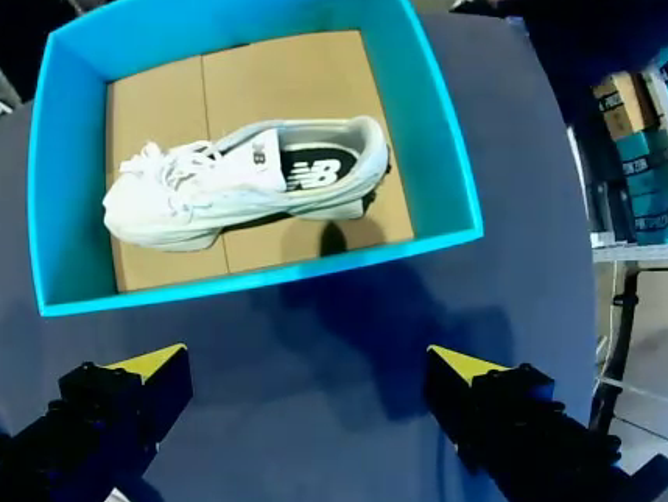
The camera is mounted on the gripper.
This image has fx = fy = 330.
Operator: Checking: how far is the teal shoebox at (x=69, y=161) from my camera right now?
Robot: 24.9cm
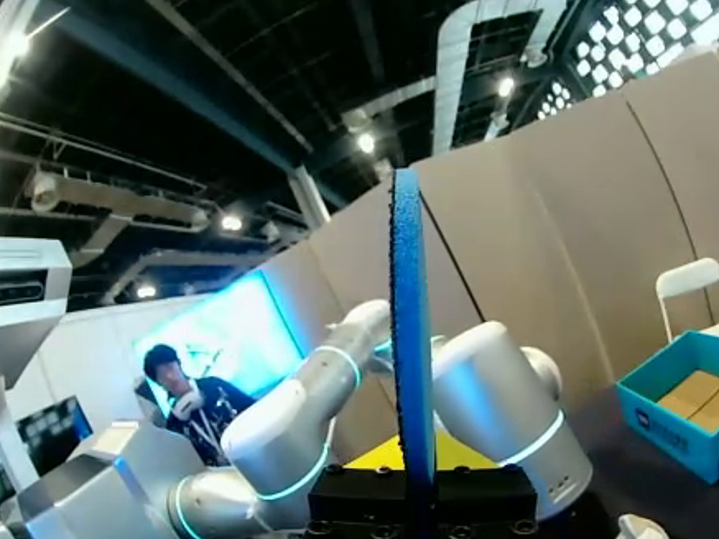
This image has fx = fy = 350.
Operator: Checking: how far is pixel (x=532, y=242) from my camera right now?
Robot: 172.7cm
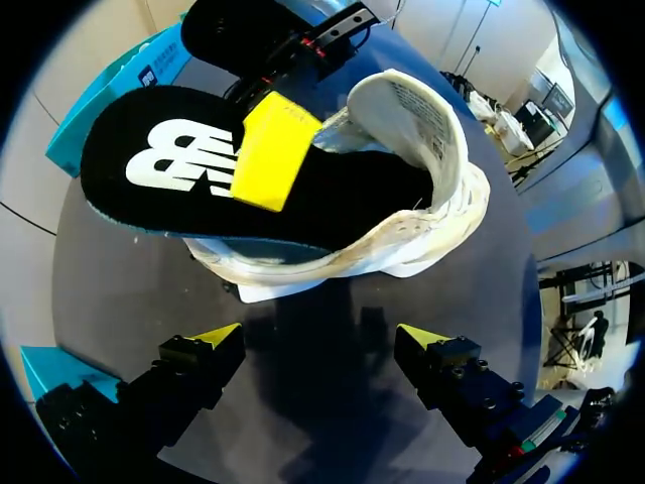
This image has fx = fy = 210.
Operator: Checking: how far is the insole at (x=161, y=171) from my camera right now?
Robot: 4.7cm
